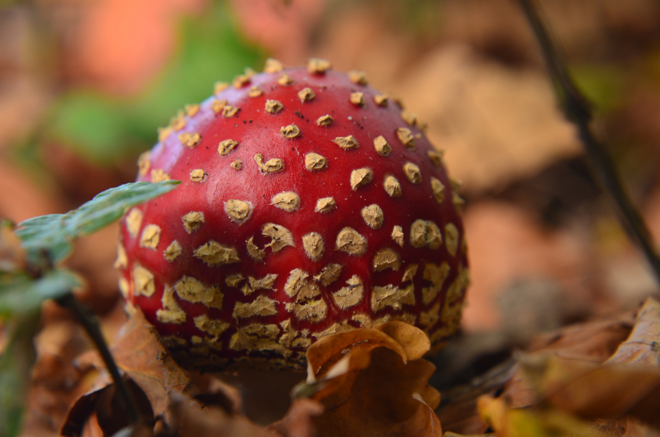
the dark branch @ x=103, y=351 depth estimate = 10.5 cm
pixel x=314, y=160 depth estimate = 13.1 cm
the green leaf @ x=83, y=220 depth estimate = 10.0 cm
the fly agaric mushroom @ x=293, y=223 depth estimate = 12.8 cm
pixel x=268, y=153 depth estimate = 13.2 cm
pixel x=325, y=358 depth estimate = 12.3 cm
